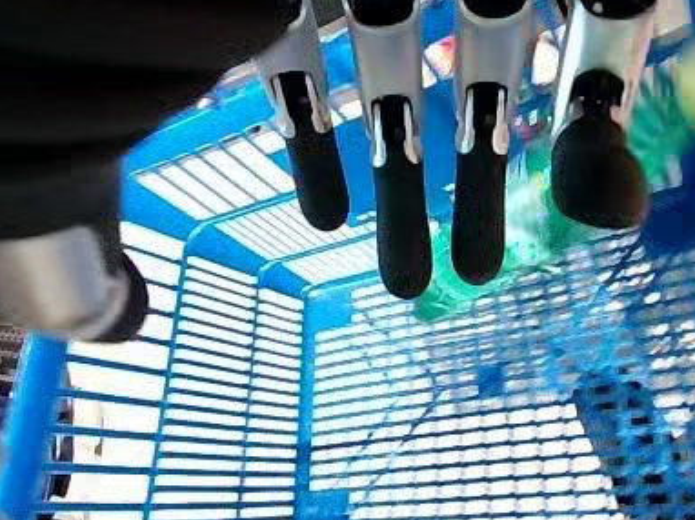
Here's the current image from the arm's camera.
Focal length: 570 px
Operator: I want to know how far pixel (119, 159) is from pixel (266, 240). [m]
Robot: Roughly 0.363 metres.
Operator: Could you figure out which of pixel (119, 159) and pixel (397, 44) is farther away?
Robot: Pixel (397, 44).
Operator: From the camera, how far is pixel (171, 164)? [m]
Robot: Roughly 0.347 metres.
